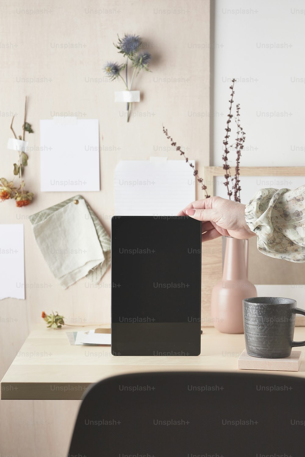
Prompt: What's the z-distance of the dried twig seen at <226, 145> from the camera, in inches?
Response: 54.1

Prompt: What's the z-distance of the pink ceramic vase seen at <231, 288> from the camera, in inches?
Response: 50.0

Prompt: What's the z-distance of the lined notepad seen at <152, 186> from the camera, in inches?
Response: 55.4

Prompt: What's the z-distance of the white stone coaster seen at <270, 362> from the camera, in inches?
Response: 41.8

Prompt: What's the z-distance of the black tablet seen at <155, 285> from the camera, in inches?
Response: 45.4

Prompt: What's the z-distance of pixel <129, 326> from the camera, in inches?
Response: 45.2

